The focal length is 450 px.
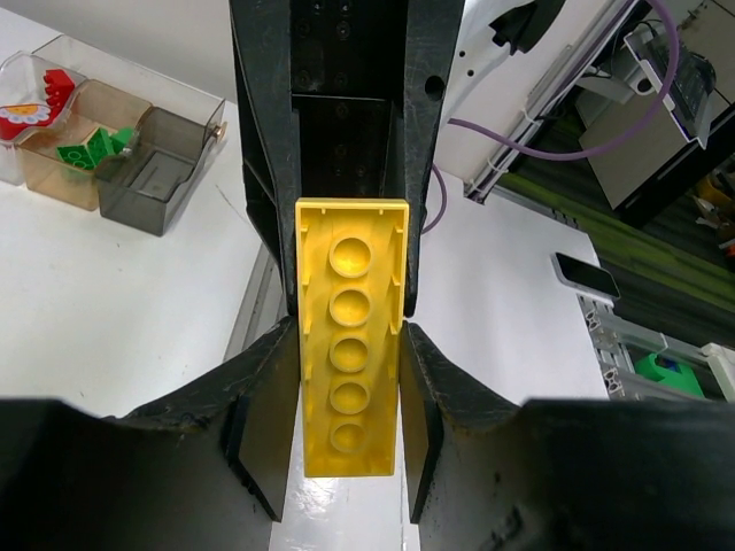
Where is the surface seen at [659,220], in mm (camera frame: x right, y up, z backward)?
(2544, 511, -3887)

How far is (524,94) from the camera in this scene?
29.88 inches

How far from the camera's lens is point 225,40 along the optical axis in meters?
0.732

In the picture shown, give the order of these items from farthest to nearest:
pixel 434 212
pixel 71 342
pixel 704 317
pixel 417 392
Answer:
pixel 704 317, pixel 434 212, pixel 71 342, pixel 417 392

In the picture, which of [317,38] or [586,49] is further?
[586,49]

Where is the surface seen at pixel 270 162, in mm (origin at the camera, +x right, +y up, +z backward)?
(-32, 38, -147)

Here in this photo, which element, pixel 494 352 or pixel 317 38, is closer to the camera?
pixel 317 38

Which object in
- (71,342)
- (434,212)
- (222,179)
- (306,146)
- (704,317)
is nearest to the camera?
(306,146)

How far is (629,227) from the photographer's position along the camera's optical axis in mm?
3542

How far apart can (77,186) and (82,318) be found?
155 millimetres

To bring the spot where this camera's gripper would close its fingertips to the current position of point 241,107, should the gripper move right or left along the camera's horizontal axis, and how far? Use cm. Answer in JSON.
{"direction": "left", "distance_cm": 4.4}

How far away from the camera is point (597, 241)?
315.9cm

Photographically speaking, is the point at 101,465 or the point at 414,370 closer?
the point at 101,465

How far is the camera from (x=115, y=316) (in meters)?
0.461

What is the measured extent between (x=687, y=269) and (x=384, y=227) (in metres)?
4.227

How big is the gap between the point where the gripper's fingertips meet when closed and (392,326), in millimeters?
15

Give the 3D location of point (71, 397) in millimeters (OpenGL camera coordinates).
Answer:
(-265, -106, -400)

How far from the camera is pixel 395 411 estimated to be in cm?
7.4

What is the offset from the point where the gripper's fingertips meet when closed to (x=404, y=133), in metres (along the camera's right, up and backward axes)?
(0.019, 0.067, -0.005)

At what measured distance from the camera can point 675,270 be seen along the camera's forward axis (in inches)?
135.06

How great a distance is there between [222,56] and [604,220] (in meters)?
3.375

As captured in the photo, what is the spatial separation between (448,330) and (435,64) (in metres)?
0.525

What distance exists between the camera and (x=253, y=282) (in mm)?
560

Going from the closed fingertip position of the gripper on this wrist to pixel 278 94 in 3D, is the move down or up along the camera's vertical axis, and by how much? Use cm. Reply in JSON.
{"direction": "up", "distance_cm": 7.7}

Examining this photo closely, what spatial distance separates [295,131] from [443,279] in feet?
1.911

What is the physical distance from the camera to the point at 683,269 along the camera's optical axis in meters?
3.505

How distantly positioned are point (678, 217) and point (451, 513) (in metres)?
5.038
